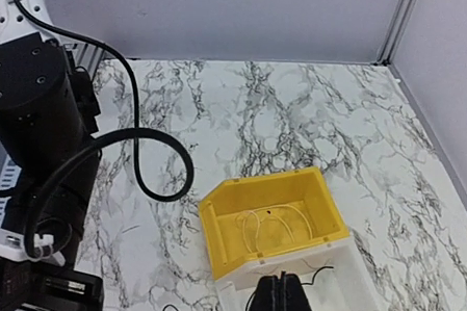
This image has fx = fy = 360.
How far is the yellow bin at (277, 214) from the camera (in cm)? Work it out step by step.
True span ≈ 18.0 cm
Edge pixels: (205, 235), (330, 194)
Apparent span = √((330 - 205)² + (235 - 194)²) = 132 px
Depth = focal length × true span / apparent span = 360 × 18.0 / 132 = 49.1 cm
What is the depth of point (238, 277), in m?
0.40
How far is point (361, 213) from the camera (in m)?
0.56
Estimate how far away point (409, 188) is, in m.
0.61
